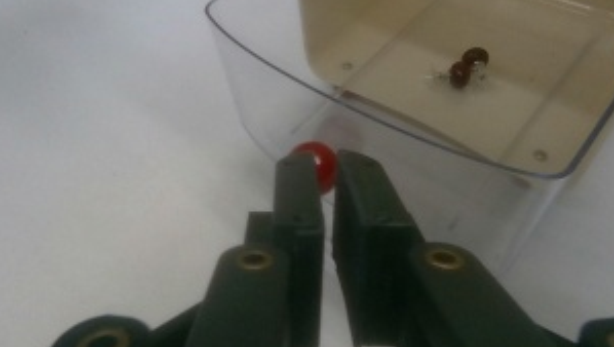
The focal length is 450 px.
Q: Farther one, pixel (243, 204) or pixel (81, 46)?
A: pixel (81, 46)
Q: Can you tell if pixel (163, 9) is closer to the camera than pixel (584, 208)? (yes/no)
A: no
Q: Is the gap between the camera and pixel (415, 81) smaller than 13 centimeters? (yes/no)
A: no
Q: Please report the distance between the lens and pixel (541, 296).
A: 16.7 centimeters
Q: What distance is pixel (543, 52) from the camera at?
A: 21.3 centimeters
